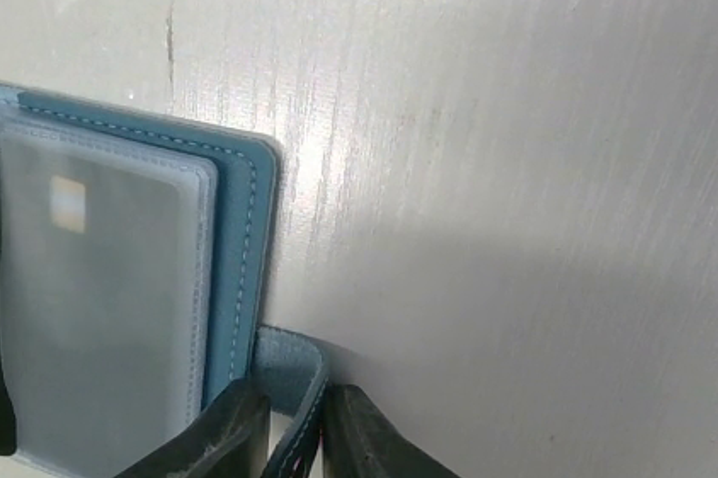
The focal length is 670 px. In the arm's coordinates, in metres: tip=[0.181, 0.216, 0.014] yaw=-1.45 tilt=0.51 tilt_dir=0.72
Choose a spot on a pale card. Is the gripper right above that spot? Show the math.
Pale card: at (99, 310)
Spot straight below the gripper: (294, 396)
Gap right in the image ~ -0.044 m
Gap up in the image ~ 0.017 m
Image right, in the arm's axes = (cos(yaw), sin(yaw)) = (cos(-1.45), sin(-1.45)) = (0.121, -0.993)
Image up, in the arm's axes = (-sin(yaw), cos(yaw)) = (0.993, 0.121)
Move = gap right * image right + gap up * image up = -0.044 * (0.121, -0.993) + 0.017 * (0.993, 0.121) = (0.012, 0.046) m
New position = tip + move = (0.181, 0.216) + (0.012, 0.046) = (0.193, 0.262) m
Length of the move = sqrt(0.012**2 + 0.046**2) = 0.048 m
Lined up (within 0.02 m)? 0.048 >= 0.02, so no
